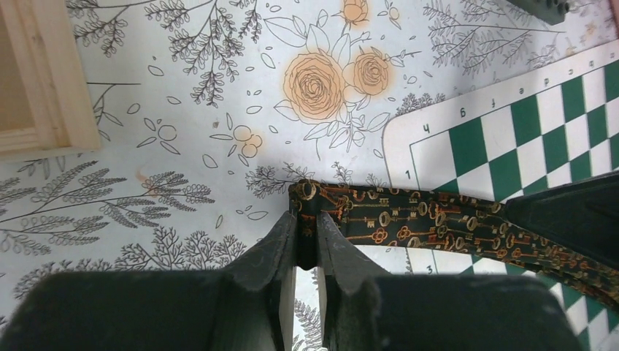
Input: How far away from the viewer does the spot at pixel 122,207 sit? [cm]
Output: Approx. 14.6 centimeters
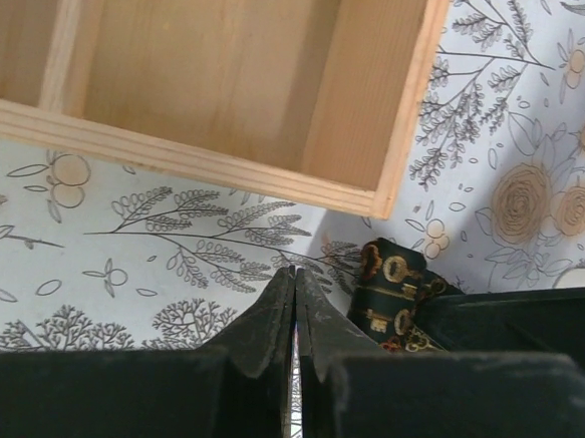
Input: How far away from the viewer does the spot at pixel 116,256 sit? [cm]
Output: Approx. 14.0 centimeters
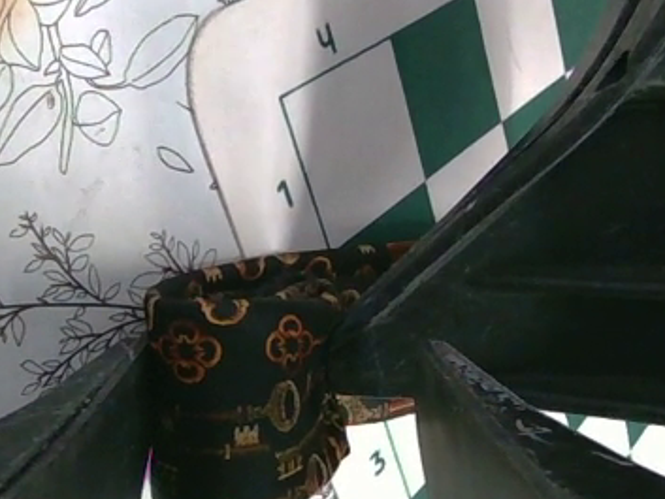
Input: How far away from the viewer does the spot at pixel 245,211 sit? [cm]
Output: Approx. 16.5 centimeters
